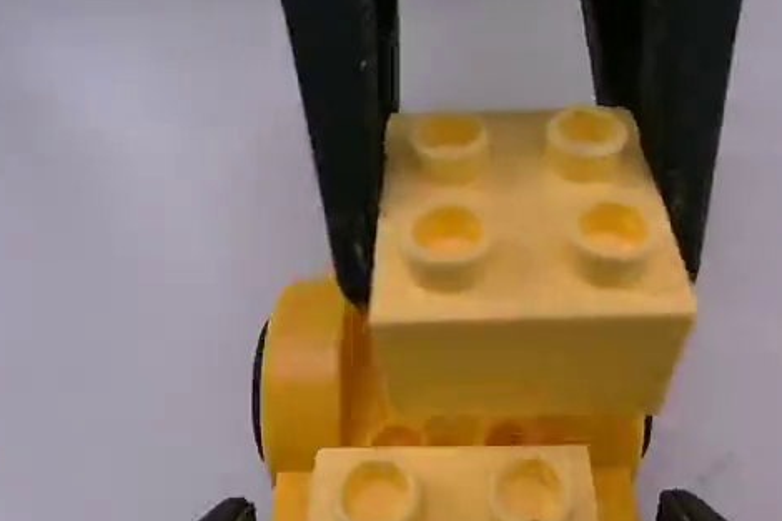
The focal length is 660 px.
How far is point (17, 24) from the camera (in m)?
0.23
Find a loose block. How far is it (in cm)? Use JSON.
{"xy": [534, 362], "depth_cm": 7.0}
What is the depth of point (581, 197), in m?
0.07
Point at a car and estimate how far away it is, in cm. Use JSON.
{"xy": [306, 378], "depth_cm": 9.1}
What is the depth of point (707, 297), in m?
0.14
